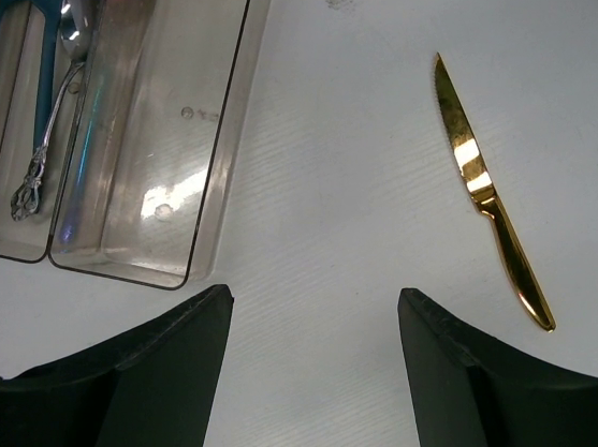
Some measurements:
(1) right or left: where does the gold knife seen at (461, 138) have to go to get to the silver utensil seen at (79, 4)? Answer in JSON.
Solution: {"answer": "left"}
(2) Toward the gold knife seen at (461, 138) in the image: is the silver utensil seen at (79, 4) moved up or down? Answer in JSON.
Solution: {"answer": "down"}
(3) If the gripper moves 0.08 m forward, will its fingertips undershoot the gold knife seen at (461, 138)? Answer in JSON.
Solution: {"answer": true}
